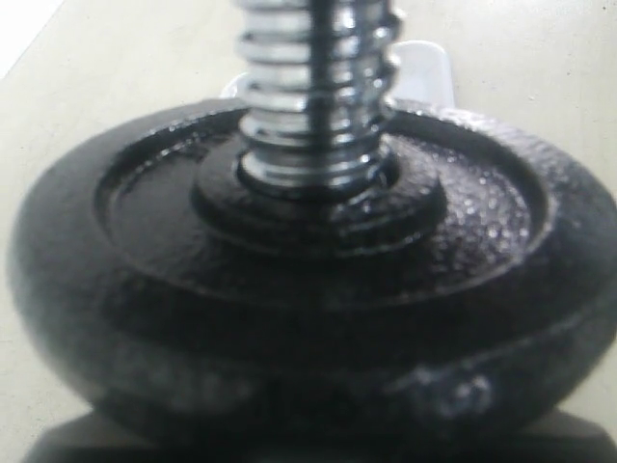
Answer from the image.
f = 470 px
[INFO] the point at (x=490, y=97) z distance from camera: 0.36 metres
[INFO] camera depth of the point at (x=79, y=27): 0.61 metres
[INFO] distance to the point at (x=19, y=77) minus distance to the point at (x=501, y=98): 0.19 metres
[INFO] depth to the point at (x=55, y=394): 0.34 metres
[INFO] the point at (x=30, y=103) distance from the point at (x=171, y=60): 0.19 metres
[INFO] lens-to-point at (x=171, y=60) distance: 0.52 metres
[INFO] the point at (x=30, y=103) depth estimate: 0.57 metres
